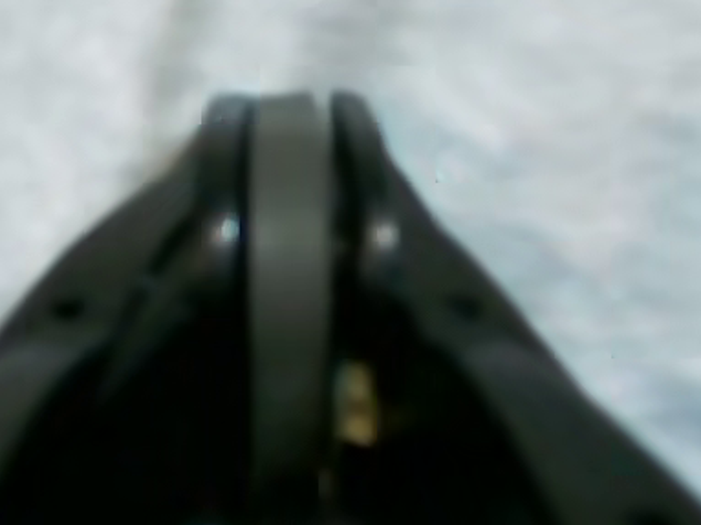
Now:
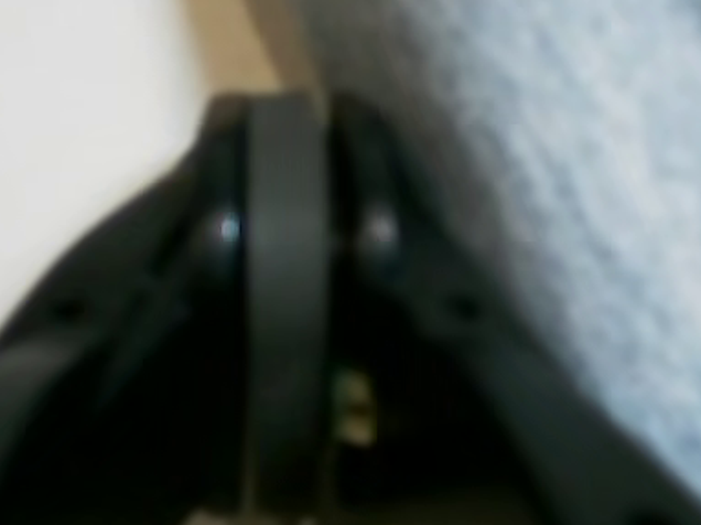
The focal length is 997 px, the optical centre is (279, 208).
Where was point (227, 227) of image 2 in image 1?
on the gripper
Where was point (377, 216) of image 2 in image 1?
on the gripper
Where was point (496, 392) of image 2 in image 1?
on the gripper
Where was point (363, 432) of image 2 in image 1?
on the gripper
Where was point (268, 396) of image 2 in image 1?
on the gripper
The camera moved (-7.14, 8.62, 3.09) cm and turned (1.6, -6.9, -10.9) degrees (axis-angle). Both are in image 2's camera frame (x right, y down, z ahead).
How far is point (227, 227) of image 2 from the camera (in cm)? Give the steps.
In image 1: it moves with the camera, so can't triangulate
Depth by eye ≈ 9.8 cm
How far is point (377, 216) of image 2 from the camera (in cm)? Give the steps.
In image 1: it moves with the camera, so can't triangulate
Depth by eye ≈ 9.8 cm
